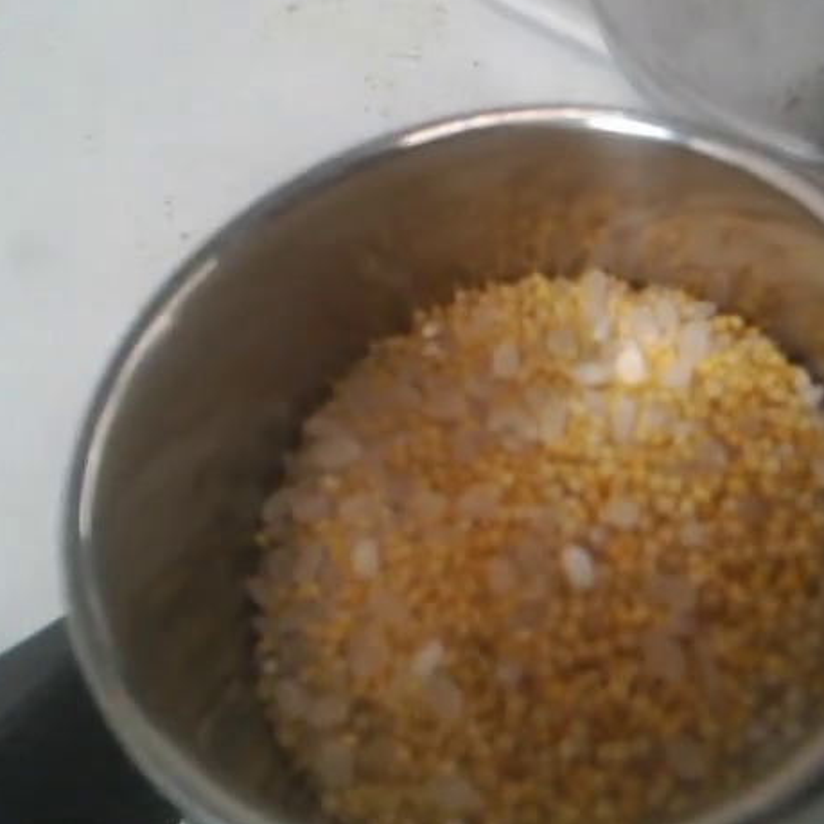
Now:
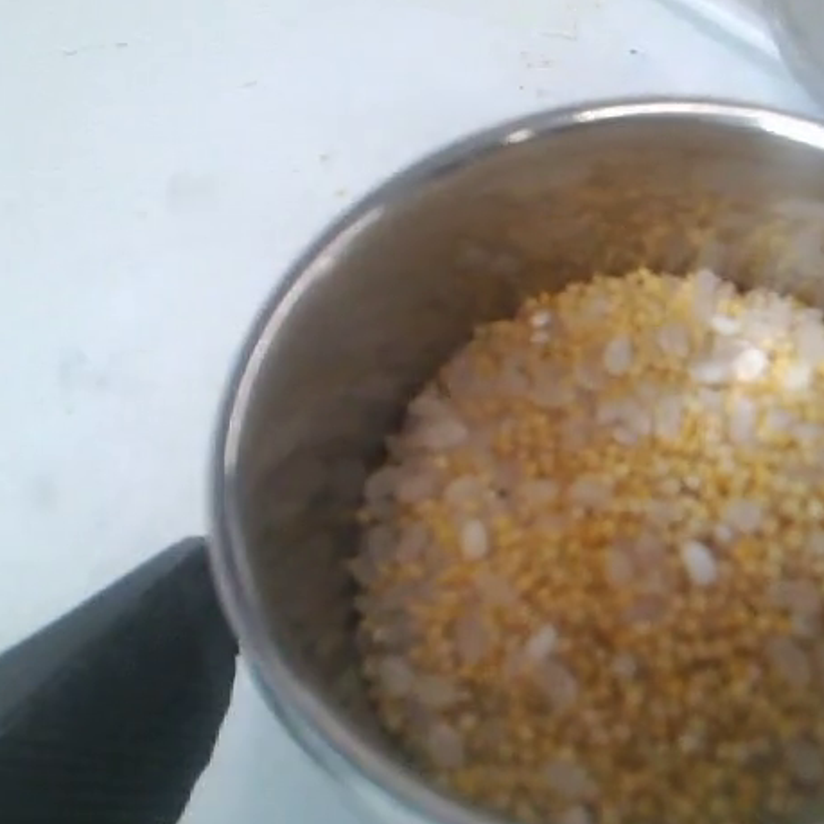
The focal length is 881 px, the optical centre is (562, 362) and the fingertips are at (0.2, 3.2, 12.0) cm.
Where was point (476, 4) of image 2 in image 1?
[320, 30]
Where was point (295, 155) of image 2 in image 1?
[138, 202]
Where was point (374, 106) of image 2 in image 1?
[218, 144]
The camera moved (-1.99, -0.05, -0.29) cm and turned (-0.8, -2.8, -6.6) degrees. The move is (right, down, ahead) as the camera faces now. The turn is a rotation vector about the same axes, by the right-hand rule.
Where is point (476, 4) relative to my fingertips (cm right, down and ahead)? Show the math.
In image 1: (320, 30)
Lens distortion: small
Corrected for the turn = (320, 30) rotated by (0.8, 2.8, 6.6) degrees = (404, -3)
Disparity in x = 404 - 476 = -72 px
Pixels from centre = 404 - 562 = -158 px
Depth = (focal length · move right - pixels from centre · move ahead) / disparity = (881 · (-1.99) - (-158) · (-0.29)) / (-72) = (-1753.19 - 45.82) / (-72) = -1799.01 / (-72) = 25.0 cm
Right of the camera = (x - centre x) · depth / focal length = (476 - 562) · 25.0 / 881 = -2.4 cm
Down from the camera = (y - centre y) · depth / focal length = (4 - 362) · 25.0 / 881 = -10.2 cm
Offset = (right, down, depth) - fingertips = (-2.4, -10.2, 25.0) - (0.2, 3.2, 12.0) = (-2.6, -13.4, 13.0) cm
Between the fingers? no
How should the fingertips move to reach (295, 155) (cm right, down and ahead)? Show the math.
In image 1: (138, 202)
Lens distortion: small
Corrected for the turn = (138, 202) rotated by (0.8, 2.8, 6.6) degrees = (210, 148)
Disparity in x = 210 - 295 = -85 px
Pixels from centre = 210 - 562 = -352 px
Depth = (focal length · move right - pixels from centre · move ahead) / disparity = (881 · (-1.99) - (-352) · (-0.29)) / (-85) = (-1753.19 - 102.08) / (-85) = -1855.27 / (-85) = 21.8 cm
Right of the camera = (x - centre x) · depth / focal length = (295 - 562) · 21.8 / 881 = -6.6 cm
Down from the camera = (y - centre y) · depth / focal length = (155 - 362) · 21.8 / 881 = -5.1 cm
Offset = (right, down, depth) - fingertips = (-6.6, -5.1, 21.8) - (0.2, 3.2, 12.0) = (-6.8, -8.3, 9.8) cm
Between the fingers? no
